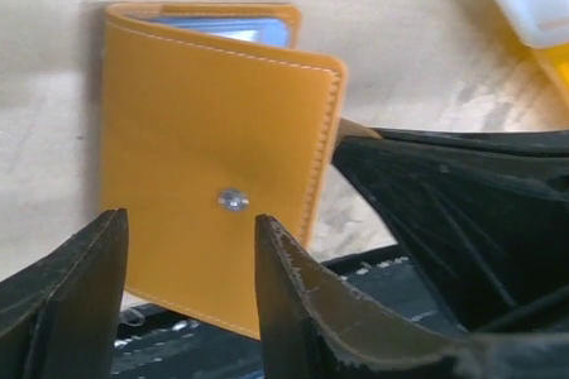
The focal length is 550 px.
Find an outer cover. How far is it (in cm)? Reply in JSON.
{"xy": [218, 144], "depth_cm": 16.2}
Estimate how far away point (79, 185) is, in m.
0.200
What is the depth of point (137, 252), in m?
0.185
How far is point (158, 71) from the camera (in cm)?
16.2
